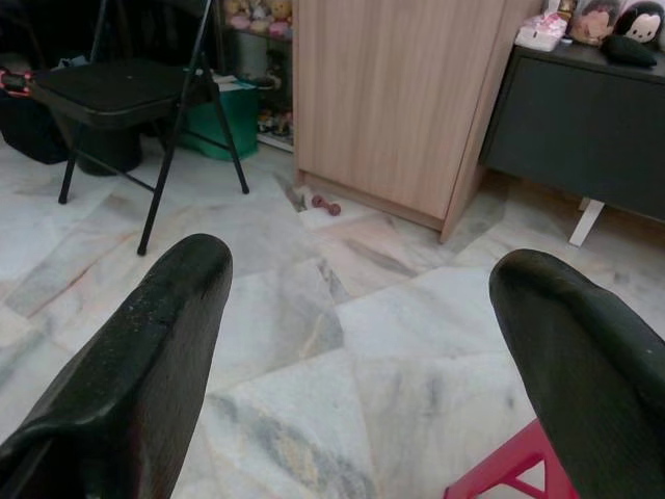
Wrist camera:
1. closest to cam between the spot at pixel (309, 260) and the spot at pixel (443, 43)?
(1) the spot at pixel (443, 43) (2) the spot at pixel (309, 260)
(1)
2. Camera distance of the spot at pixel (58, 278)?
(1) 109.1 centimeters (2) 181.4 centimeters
(1)
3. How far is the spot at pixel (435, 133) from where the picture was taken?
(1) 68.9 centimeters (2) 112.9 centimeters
(2)
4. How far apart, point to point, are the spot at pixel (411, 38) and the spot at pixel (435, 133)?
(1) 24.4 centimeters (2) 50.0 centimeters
(1)
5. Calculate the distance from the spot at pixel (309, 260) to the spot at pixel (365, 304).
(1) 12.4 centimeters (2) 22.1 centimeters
(2)
